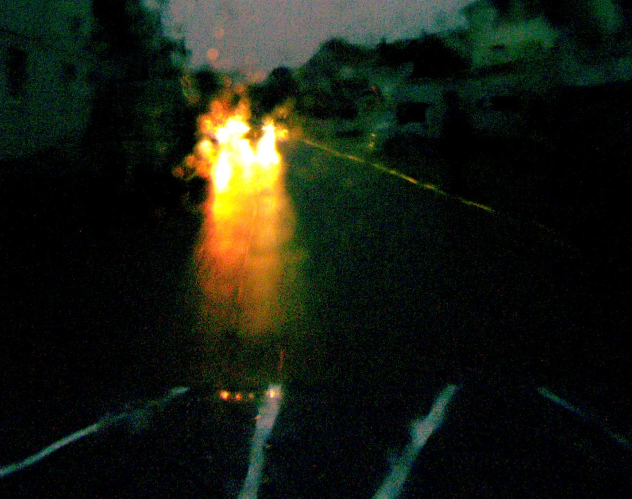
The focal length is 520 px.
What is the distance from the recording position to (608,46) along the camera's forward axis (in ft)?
44.5

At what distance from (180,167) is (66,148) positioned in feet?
18.9

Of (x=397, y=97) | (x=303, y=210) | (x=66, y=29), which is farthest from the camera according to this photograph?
(x=397, y=97)

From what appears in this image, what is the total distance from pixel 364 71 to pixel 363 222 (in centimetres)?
4999

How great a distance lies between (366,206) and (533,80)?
14.4m

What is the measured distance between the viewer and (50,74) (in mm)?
12121

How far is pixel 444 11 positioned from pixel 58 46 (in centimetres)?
6066

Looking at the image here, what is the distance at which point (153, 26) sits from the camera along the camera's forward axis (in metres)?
30.1

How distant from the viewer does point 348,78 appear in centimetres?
5843

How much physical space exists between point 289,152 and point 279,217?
16707mm

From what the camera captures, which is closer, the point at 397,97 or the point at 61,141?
the point at 61,141

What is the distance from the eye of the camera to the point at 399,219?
863 cm

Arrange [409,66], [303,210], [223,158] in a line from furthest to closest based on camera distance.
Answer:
[409,66] → [223,158] → [303,210]

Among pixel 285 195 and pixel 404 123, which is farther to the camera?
pixel 404 123

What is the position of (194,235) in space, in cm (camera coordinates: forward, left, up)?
(774, 178, 19)

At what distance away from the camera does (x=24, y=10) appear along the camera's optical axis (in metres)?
10.3

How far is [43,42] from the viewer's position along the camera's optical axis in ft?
37.6

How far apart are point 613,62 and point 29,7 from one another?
14.4 meters

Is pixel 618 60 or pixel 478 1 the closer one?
pixel 618 60

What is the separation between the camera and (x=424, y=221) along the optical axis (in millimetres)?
8591

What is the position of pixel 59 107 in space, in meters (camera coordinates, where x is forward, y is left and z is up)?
(12.97, 6.78, 3.63)

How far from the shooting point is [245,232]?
26.0 feet

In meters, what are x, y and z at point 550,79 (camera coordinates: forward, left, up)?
(19.35, -8.79, 6.29)
